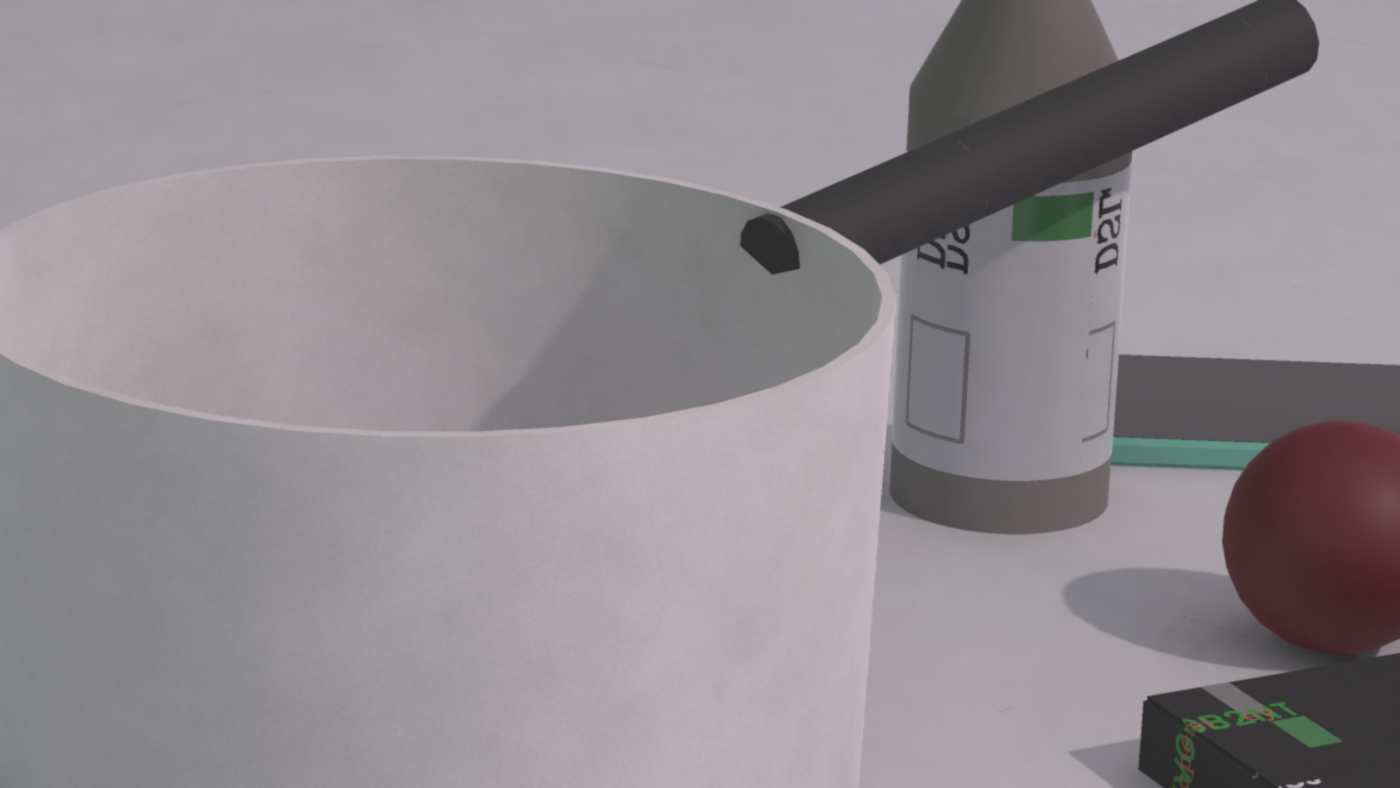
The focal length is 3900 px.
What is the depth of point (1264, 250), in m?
1.279
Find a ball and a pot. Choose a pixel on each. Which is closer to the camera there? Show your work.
Ball: pixel (1320, 537), depth: about 92.1 cm
Pot: pixel (499, 544), depth: about 74.8 cm
Comparison: 74.8 < 92.1
Closer to the camera: pot
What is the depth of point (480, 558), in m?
0.748
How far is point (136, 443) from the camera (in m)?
0.753
